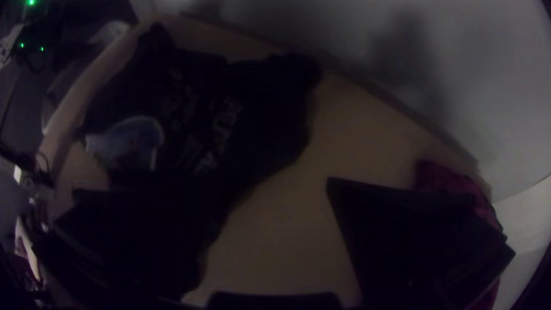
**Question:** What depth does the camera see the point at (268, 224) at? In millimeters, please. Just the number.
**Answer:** 252

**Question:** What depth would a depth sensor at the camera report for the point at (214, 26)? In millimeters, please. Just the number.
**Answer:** 472

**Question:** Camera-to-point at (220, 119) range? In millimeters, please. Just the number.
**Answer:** 278

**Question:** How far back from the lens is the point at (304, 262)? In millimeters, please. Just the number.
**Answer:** 225

